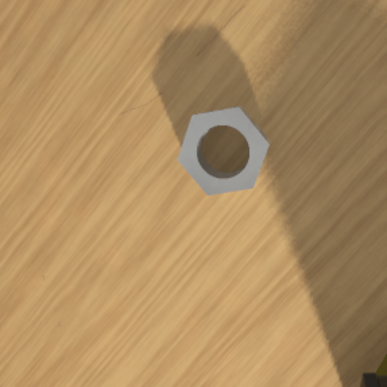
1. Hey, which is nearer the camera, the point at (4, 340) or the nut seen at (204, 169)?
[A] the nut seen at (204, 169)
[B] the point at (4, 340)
A
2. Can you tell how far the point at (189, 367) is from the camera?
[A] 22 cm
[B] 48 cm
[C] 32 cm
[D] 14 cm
A
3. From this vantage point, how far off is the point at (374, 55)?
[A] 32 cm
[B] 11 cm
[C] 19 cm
C
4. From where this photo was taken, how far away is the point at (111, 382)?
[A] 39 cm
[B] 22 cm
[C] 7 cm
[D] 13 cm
B
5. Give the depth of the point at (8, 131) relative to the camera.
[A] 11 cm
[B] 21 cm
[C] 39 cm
B
